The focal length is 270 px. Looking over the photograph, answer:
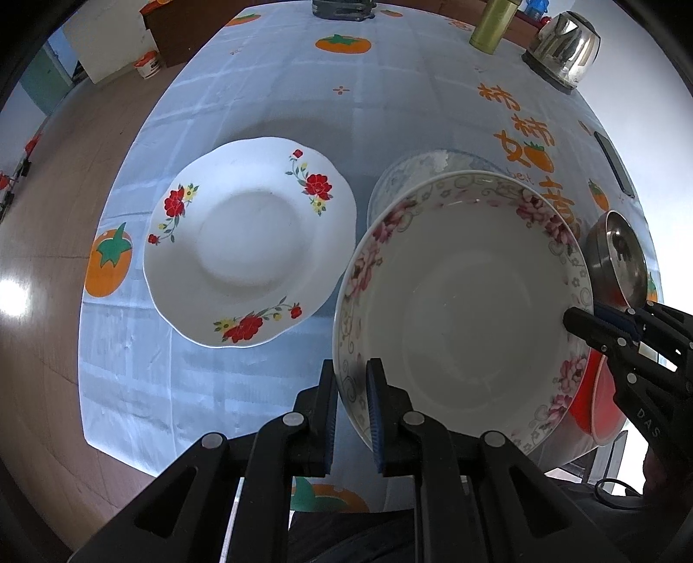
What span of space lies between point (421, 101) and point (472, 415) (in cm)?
33.8

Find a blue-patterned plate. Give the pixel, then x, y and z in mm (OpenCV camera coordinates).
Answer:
(415, 169), at (58, -112, 207)

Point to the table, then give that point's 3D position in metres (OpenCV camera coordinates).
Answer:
(390, 108), at (0.047, -0.220, 0.250)

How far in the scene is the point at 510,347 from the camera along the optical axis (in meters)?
0.148

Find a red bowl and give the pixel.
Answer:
[594,407]

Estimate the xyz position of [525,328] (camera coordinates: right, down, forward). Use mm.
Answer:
(118, 20, 149)

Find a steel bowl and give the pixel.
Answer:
(619,256)

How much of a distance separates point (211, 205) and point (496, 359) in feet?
0.840

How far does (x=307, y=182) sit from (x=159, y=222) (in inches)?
5.30

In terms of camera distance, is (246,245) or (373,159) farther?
(373,159)

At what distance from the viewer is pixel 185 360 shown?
18.8 centimetres

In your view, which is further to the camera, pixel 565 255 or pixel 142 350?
pixel 142 350

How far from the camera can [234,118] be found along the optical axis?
0.236m

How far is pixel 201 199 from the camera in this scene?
200 mm

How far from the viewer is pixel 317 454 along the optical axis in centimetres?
6.6

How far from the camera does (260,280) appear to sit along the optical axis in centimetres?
20.1

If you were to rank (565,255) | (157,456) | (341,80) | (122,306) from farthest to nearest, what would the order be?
(341,80) > (122,306) > (157,456) > (565,255)

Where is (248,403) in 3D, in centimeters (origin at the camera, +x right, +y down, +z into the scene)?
(-7.9, 8.2, 18.6)

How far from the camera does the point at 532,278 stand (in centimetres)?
14.5

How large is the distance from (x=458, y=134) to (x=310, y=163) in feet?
0.609

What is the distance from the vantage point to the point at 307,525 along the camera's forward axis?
0.550ft
